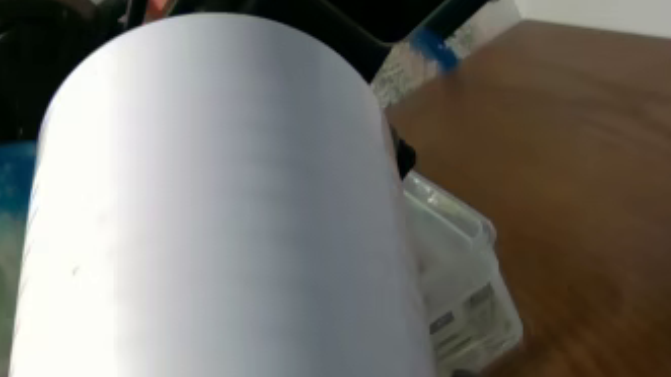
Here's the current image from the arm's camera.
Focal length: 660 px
The photo places point [550, 155] at a depth of 0.663 m.
The real-world distance between point [408, 315] and the cup located at [211, 238] is approximately 0.031 m.
A straight line from point [588, 86] to point [550, 155] would be 0.116 m long.
The z-distance from the camera to point [444, 307] is 0.447 m.
The camera is separated from point [207, 120] by 0.093 m.
From where the picture was taken, the cup located at [211, 238] is about 0.083 m away.
Point [408, 315] has a depth from the camera of 0.096 m.
